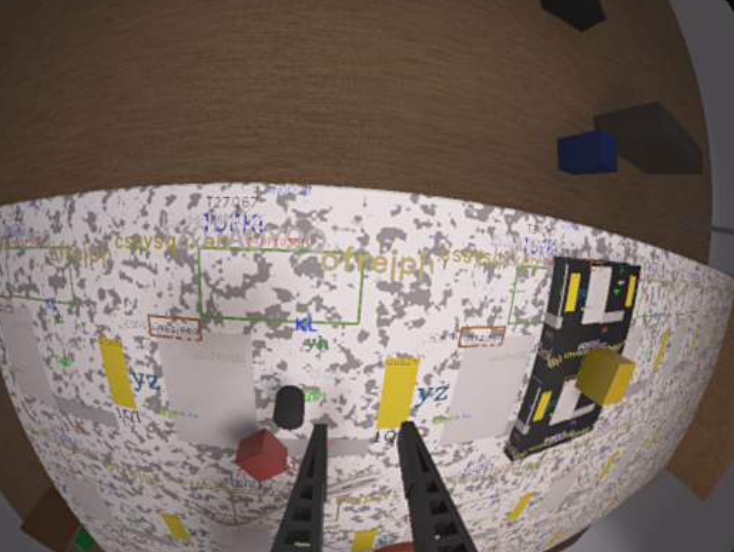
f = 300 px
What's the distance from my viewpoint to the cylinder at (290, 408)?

about 197 mm

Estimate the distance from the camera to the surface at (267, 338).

about 214 mm

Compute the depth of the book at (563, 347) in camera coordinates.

about 249 mm

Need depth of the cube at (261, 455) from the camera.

about 199 mm

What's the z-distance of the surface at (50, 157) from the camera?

about 779 mm

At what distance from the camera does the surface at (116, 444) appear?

about 206 mm

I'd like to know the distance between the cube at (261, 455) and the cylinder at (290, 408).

about 56 mm

